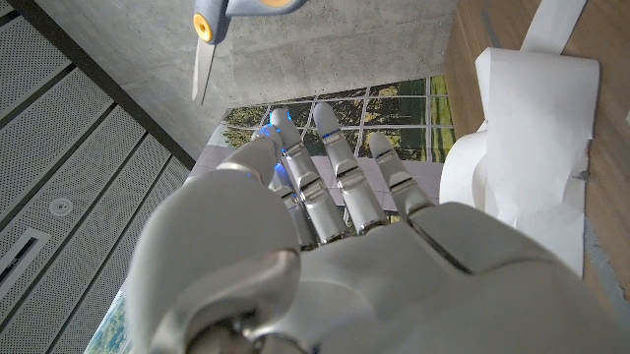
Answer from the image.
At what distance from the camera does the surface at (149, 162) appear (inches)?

52.0 in.

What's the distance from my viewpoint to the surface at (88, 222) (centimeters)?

106.6 cm.

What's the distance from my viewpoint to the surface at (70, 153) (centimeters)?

99.7 cm.

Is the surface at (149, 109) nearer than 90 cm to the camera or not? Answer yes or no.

No.

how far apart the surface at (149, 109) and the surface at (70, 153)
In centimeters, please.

41.2 cm.

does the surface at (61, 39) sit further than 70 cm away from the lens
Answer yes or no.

Yes.

